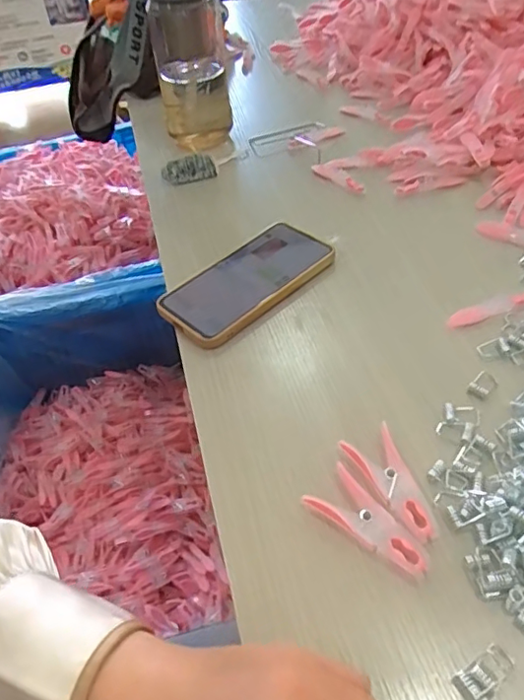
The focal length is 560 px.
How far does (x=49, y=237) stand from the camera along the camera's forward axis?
113.3 cm

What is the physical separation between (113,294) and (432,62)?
2.068ft

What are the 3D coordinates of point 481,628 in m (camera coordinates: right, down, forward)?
(0.117, 0.148, 0.296)

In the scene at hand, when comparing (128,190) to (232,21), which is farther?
(128,190)

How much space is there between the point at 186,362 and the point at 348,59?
0.60 m

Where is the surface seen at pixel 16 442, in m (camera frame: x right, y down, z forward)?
(-0.453, 0.170, 1.024)

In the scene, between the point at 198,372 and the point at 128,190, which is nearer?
the point at 198,372

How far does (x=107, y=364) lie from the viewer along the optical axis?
1101 mm

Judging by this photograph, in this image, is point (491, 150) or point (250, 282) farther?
point (491, 150)

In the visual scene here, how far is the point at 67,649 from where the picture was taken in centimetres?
26.0

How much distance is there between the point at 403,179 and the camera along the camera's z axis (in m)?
0.58

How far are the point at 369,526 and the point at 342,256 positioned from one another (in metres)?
0.26

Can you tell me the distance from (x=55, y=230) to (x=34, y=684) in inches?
39.62

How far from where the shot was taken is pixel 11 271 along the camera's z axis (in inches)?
44.33

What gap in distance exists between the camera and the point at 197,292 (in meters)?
0.48

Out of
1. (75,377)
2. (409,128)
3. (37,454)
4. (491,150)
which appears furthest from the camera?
(75,377)

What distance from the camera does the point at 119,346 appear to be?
3.516ft

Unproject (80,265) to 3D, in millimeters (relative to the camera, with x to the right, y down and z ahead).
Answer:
(-359, -166, 1097)

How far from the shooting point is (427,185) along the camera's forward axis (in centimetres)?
57.9

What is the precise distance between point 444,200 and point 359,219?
9.4 cm

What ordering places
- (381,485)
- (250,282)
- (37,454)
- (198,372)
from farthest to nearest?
(37,454), (250,282), (198,372), (381,485)

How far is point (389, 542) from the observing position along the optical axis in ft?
1.05

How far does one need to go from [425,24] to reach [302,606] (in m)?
0.77
